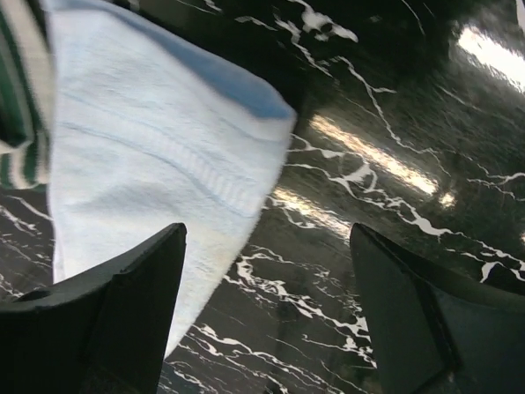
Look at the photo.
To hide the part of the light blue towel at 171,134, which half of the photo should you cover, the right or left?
left
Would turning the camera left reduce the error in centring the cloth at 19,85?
yes
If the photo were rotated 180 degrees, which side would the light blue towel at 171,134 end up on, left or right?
right
